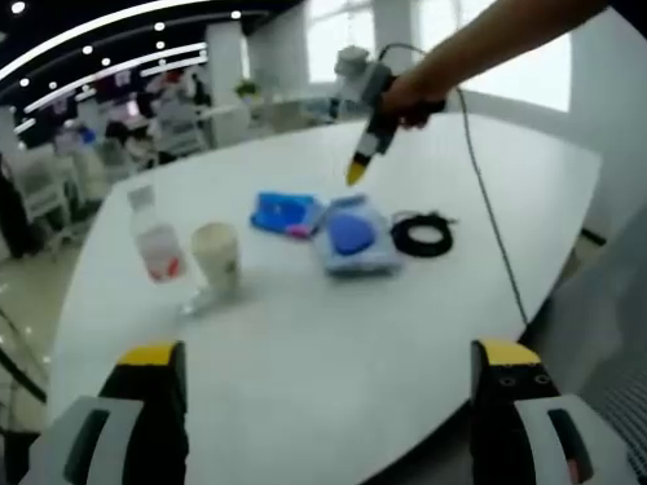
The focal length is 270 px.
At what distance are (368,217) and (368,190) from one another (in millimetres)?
149

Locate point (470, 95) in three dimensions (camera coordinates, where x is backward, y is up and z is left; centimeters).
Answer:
(-211.7, 141.4, -143.0)

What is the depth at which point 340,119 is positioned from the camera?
2.42 m

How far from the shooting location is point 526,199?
0.53m

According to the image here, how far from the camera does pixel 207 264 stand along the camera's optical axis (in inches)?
12.73

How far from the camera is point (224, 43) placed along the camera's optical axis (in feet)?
14.35

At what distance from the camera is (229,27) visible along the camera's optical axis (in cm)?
423.6

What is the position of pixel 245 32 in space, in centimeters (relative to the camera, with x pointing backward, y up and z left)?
(-472.7, 471.8, 179.3)

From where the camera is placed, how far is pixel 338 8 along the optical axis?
2.95 meters

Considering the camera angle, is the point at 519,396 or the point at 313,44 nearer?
the point at 519,396

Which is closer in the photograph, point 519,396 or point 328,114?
point 519,396

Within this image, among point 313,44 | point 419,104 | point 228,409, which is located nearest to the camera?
point 228,409

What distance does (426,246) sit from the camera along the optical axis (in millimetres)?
406

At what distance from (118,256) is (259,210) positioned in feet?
1.04

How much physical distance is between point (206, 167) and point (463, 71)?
0.86m

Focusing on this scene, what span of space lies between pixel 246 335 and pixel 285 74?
215.61 inches

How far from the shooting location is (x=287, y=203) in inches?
19.28

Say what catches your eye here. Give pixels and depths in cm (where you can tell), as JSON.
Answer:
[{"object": "white round table", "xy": [326, 353], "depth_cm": 27.5}, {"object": "clear water bottle", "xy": [157, 243]}, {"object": "black coiled cable", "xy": [423, 234]}]
